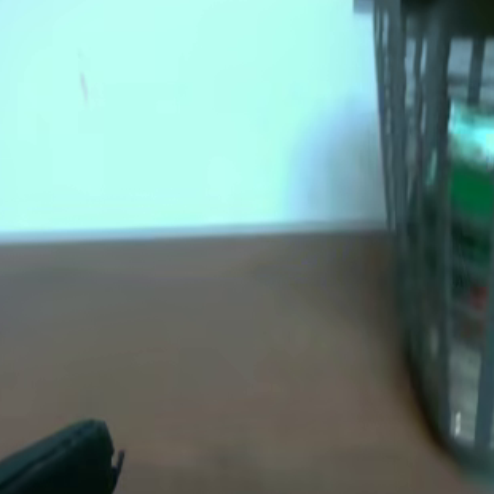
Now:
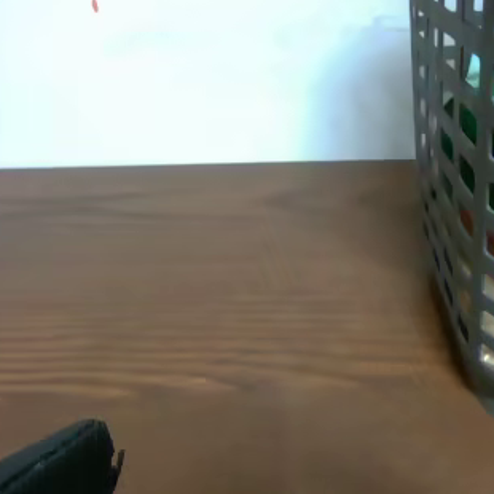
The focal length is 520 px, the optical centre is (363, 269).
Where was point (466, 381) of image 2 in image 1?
[440, 448]
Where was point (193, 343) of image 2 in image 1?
[174, 416]
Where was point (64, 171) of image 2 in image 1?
[47, 241]
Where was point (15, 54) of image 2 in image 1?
[3, 132]
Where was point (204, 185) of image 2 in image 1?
[186, 254]
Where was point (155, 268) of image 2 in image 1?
[136, 340]
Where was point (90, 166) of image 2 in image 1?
[73, 236]
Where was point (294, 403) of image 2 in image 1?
[273, 476]
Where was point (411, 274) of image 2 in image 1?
[386, 341]
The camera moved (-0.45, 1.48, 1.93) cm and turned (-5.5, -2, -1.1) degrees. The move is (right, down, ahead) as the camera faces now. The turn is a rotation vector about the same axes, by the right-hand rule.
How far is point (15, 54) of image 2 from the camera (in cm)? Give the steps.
In image 1: (3, 132)
Lens distortion: too large to triangulate
Depth by eye ~ 53.0 cm
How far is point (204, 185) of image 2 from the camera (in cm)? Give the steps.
In image 1: (186, 254)
Lens distortion: small
Without the rotation = (186, 254) rotated by (5.5, 2, 1.1) degrees = (206, 201)
Parallax in y = 201 - 185 = 16 px
Pixels from centre = 201 - 269 = -68 px
Depth = (focal length * move down - pixels from centre * move ahead) / parallax = (520 * 1.48 - (-68) * 1.93) / 16 = (769.6 - (-131.24)) / 16 = 900.84 / 16 = 56.3 cm
